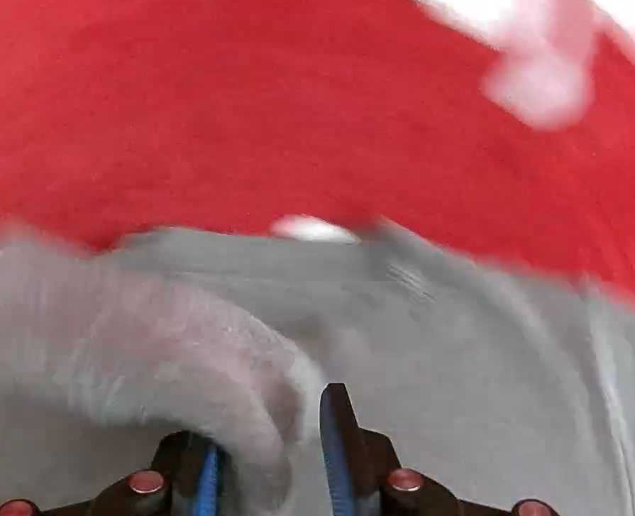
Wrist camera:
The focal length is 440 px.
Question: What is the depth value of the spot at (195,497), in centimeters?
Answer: 7.1 centimeters

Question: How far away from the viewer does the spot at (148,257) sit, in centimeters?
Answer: 21.6 centimeters

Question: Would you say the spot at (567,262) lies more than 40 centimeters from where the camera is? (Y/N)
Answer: N

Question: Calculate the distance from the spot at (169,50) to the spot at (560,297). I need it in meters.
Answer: 0.217 meters

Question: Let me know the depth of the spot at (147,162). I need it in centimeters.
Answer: 18.6 centimeters

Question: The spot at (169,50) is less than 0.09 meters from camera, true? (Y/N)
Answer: N

